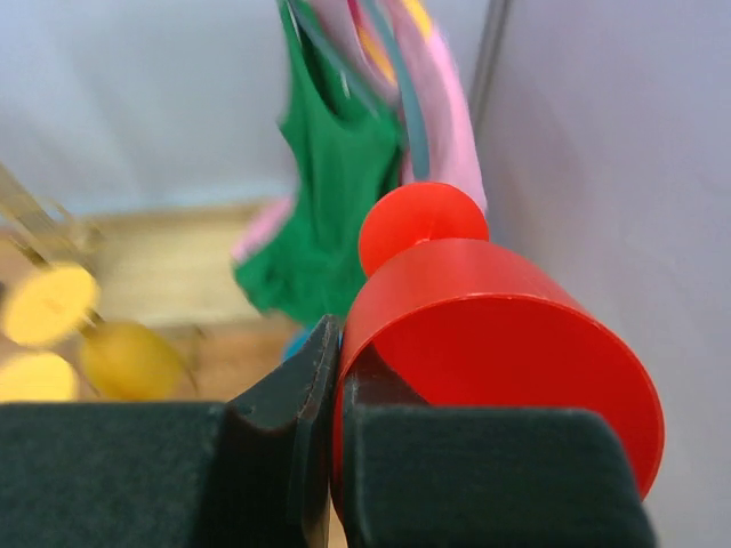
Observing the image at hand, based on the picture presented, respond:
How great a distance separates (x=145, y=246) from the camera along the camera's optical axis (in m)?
0.821

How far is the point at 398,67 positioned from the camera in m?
0.325

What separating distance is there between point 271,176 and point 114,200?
321mm

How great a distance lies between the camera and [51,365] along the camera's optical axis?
0.334 metres

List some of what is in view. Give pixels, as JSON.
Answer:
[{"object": "red wine glass", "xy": [490, 343]}]

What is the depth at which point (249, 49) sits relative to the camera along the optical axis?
673 millimetres

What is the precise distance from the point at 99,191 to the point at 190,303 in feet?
1.079

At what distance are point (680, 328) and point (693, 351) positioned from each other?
0.022 meters

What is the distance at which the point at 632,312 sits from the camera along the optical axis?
45.5cm

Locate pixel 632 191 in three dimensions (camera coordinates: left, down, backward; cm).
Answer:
(-26.4, -7.8, -43.1)

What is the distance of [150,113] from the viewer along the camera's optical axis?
0.742 metres

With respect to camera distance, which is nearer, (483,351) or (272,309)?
(483,351)

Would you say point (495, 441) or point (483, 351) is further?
point (483, 351)

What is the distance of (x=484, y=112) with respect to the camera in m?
0.763

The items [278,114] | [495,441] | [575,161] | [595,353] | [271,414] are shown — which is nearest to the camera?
[495,441]

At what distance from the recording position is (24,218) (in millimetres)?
601

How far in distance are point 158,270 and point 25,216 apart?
22.4 centimetres

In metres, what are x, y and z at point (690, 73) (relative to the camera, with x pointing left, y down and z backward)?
(-0.256, -0.154, -0.343)
